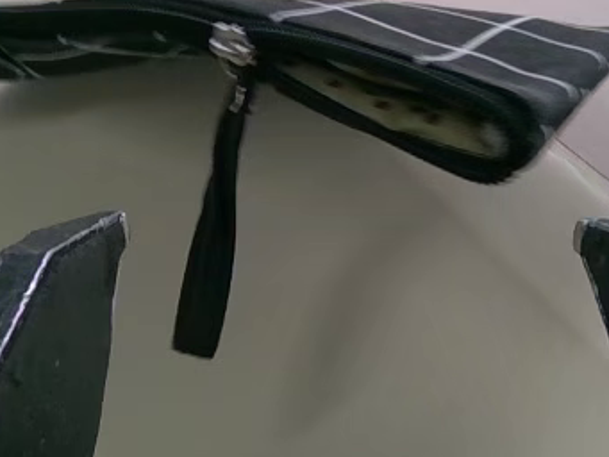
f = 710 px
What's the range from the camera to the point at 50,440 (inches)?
About 2.9 inches from the camera.

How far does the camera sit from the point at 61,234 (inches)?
3.4 inches or so.

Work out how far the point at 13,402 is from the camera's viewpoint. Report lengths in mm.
Roughly 65 millimetres from the viewpoint.

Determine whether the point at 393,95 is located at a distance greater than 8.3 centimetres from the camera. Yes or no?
yes

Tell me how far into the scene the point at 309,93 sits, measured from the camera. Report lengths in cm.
17.7 centimetres from the camera.

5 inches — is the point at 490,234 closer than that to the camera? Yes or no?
no

